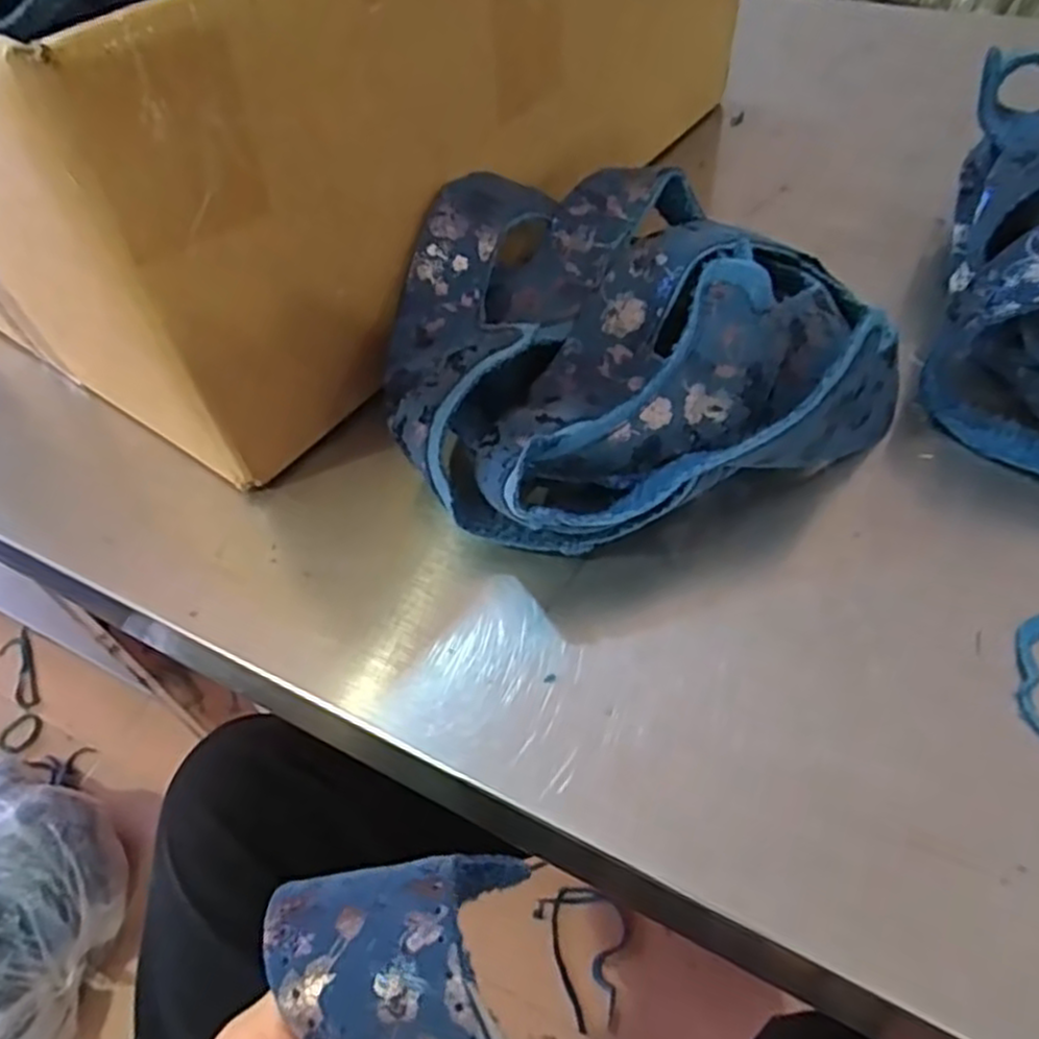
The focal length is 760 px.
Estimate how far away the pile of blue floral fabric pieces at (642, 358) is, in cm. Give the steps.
Opposite edges: (385, 371), (900, 371)
Physical size ~ 25.4 cm
Size in the image = 900 - 385 = 515 px
Distance from the camera = focal length * physical size / size in the image = 760 * 25.4 / 515 = 37.5 cm
